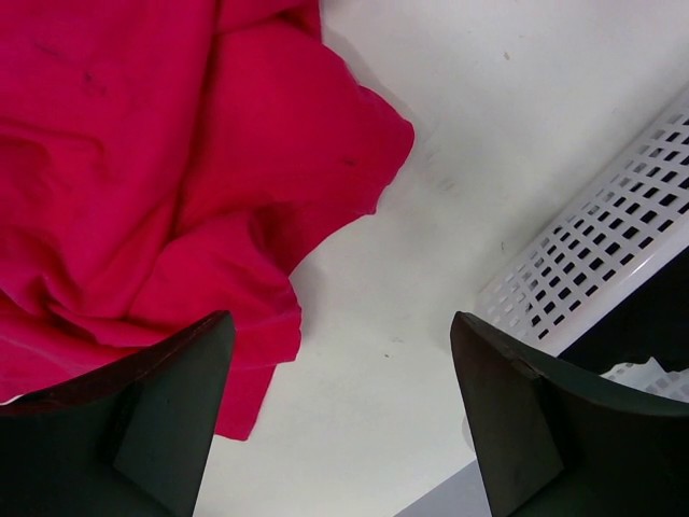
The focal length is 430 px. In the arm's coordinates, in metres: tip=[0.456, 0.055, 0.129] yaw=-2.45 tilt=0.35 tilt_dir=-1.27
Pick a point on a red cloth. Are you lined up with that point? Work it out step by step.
Red cloth: pixel (187, 140)
Spot straight below the gripper: (317, 201)
Error right in the image ~ -0.062 m
Error up in the image ~ 0.038 m
Image right, in the arm's axes = (cos(yaw), sin(yaw)) = (cos(-2.45), sin(-2.45)) = (-0.770, -0.638)
Image up, in the arm's axes = (-sin(yaw), cos(yaw)) = (0.638, -0.770)
Move = error right * image right + error up * image up = -0.062 * (-0.770, -0.638) + 0.038 * (0.638, -0.770) = (0.072, 0.010) m
Target = tip + move = (0.456, 0.055) + (0.072, 0.010) = (0.528, 0.065) m
Distance to move = sqrt(0.072**2 + 0.010**2) = 0.073 m
Lined up (within 0.02 m)? 0.073 >= 0.02, so no
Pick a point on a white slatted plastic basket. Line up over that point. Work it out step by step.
White slatted plastic basket: pixel (622, 228)
Spot straight below the gripper: (317, 201)
Error right in the image ~ 0.148 m
Error up in the image ~ -0.003 m
Image right, in the arm's axes = (cos(yaw), sin(yaw)) = (cos(-2.45), sin(-2.45)) = (-0.770, -0.638)
Image up, in the arm's axes = (-sin(yaw), cos(yaw)) = (0.638, -0.770)
Move = error right * image right + error up * image up = 0.148 * (-0.770, -0.638) + (-0.003) * (0.638, -0.770) = (-0.116, -0.092) m
Target = tip + move = (0.456, 0.055) + (-0.116, -0.092) = (0.340, -0.037) m
Distance to move = sqrt((-0.116)**2 + (-0.092)**2) = 0.148 m
Lined up before the move (within 0.02 m)? 0.148 >= 0.02, so no
